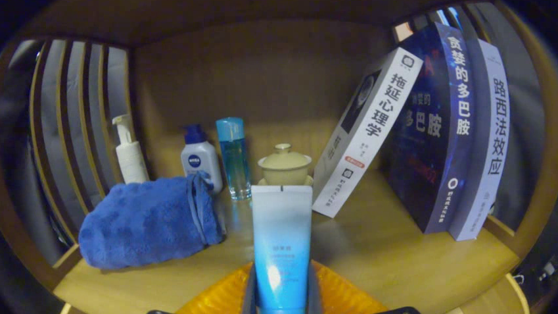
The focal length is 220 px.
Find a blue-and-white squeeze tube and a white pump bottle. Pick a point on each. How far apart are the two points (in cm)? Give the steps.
Blue-and-white squeeze tube: pixel (281, 253), depth ≈ 12.0 cm
White pump bottle: pixel (128, 151), depth ≈ 28.1 cm
Gap in the image plane ≈ 27.2 cm
Depth gap = 28.1 - 12.0 = 16.1 cm
Distance = sqrt(gap in the image plane^2 + depth gap^2) = sqrt(27.2^2 + 16.1^2) = 31.6 cm
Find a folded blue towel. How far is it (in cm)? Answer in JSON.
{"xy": [146, 220], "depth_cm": 17.7}
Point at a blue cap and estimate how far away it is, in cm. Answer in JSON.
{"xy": [194, 136], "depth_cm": 32.3}
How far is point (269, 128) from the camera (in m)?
0.383
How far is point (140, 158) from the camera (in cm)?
30.7
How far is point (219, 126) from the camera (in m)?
0.290
